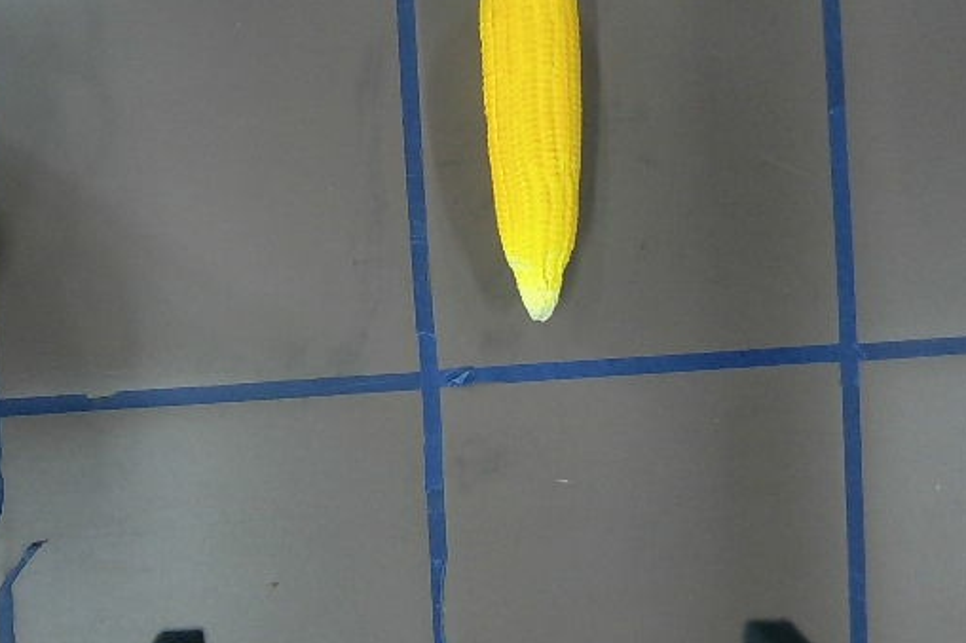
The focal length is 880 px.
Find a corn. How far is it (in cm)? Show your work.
Location: (528, 2)
Edge pixels: (489, 136), (580, 134)
Apparent size = sqrt((580 - 489)^2 + (136 - 134)^2) = 91 px
Actual size ≈ 4.6 cm
Distance from the camera = focal length * actual size / apparent size = 880 * 4.6 / 91 = 44.5 cm
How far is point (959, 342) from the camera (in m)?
0.494
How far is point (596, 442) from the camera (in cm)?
49.3
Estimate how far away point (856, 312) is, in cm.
49.3
